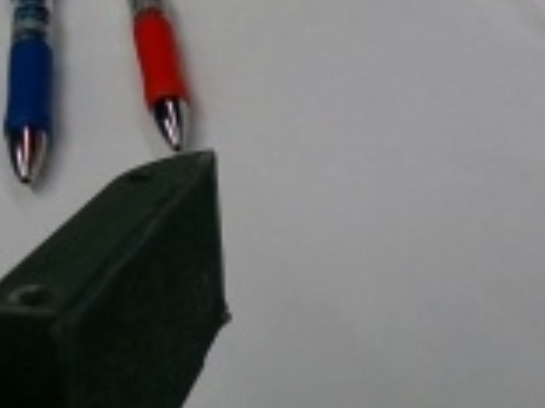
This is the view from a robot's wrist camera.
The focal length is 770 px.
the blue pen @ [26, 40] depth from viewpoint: 242 mm
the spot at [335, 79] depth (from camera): 219 mm
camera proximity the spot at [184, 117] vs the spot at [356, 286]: The spot at [356, 286]
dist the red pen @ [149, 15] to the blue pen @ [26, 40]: 36 mm
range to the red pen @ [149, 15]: 238 mm
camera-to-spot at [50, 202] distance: 209 mm
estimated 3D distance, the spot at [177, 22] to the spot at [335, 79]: 62 mm
